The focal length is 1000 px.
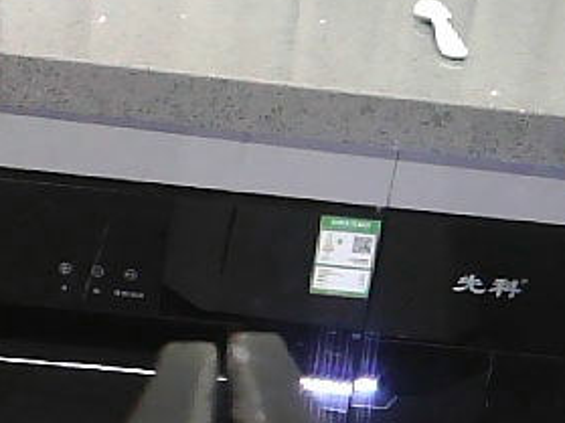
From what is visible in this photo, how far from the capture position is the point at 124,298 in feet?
2.488

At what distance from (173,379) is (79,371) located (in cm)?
66.8

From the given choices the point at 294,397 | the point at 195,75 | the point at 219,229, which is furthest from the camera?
the point at 219,229

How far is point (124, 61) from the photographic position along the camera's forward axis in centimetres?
68.1

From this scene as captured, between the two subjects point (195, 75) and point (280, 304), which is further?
point (280, 304)

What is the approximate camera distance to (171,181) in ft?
2.356

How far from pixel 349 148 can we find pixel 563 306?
211mm

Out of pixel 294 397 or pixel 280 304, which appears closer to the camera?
pixel 294 397

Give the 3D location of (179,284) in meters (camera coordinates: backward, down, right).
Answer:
(-0.756, 0.054, -0.077)

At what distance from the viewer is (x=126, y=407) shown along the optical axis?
79.2cm

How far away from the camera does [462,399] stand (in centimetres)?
81.5

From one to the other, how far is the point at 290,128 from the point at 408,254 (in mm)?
136

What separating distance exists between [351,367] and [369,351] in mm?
19

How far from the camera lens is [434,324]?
2.573 feet

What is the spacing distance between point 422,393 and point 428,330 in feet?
0.186

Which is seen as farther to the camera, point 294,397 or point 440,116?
point 440,116

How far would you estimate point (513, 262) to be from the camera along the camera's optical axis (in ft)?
2.508

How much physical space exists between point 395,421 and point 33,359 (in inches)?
11.26

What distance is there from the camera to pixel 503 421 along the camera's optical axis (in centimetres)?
82.6

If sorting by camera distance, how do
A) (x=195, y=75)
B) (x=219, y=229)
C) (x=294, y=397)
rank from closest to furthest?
1. (x=294, y=397)
2. (x=195, y=75)
3. (x=219, y=229)

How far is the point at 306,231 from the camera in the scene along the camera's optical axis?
29.31 inches

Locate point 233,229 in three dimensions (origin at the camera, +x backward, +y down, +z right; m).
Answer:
(-0.740, 0.014, -0.035)

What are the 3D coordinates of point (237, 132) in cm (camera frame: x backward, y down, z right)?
(-69.9, -5.4, -3.1)
